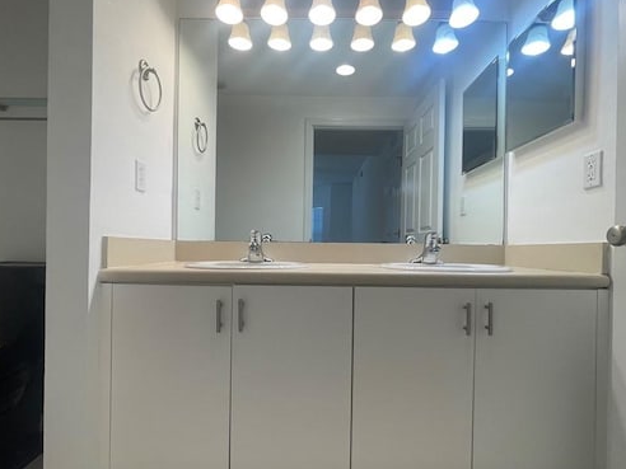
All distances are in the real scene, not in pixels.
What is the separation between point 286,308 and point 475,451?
73cm

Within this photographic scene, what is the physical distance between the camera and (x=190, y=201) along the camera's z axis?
1.78m

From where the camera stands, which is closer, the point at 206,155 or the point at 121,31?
the point at 121,31

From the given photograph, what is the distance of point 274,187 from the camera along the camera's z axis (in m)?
1.79

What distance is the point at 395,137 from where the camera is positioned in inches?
70.0

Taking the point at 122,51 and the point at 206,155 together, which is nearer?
the point at 122,51

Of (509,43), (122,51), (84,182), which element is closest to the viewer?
(84,182)

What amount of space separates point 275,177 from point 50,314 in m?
1.05

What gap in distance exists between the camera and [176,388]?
116cm

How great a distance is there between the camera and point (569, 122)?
1317mm

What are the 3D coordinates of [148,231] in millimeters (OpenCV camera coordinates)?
(-663, -8, 1513)

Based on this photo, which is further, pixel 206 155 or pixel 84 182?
pixel 206 155

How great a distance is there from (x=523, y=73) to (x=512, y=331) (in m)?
1.10

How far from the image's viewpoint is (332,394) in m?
1.16

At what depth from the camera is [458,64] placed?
1784mm

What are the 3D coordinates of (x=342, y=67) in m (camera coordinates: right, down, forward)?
(0.14, -0.77, 1.79)

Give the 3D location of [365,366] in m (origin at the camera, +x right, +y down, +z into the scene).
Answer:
(0.16, 0.41, 1.16)

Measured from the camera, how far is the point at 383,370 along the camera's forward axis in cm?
116

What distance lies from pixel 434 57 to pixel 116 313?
1695mm

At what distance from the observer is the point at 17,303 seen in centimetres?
143

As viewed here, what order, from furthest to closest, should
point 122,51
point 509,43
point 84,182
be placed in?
point 509,43 > point 122,51 > point 84,182

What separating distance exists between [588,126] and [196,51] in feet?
5.35

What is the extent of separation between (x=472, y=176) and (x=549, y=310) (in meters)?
0.81
